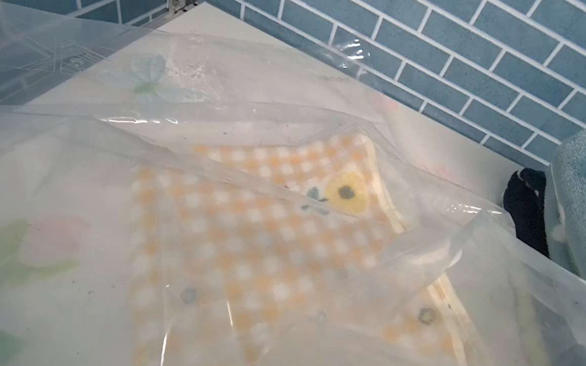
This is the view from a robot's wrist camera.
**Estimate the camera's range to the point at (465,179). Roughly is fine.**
45 cm

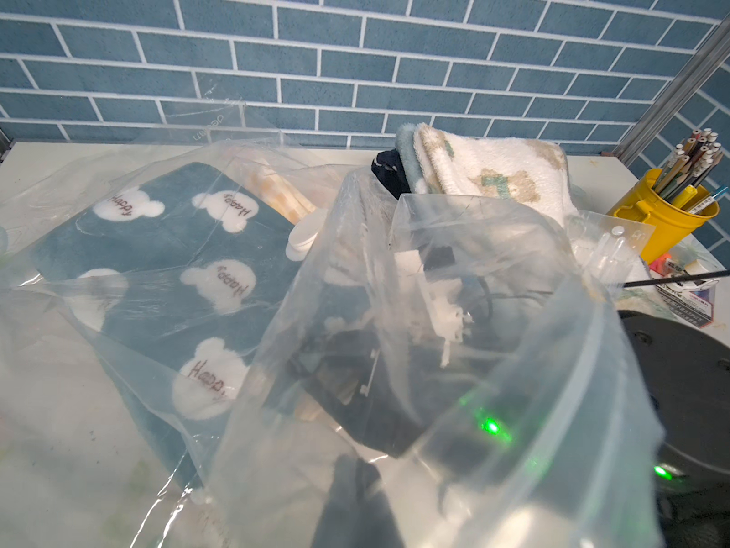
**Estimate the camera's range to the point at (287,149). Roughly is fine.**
53 cm

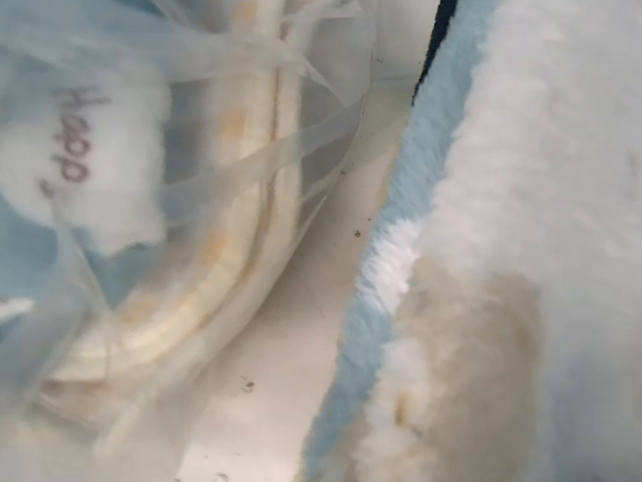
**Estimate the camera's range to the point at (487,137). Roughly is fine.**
7 cm

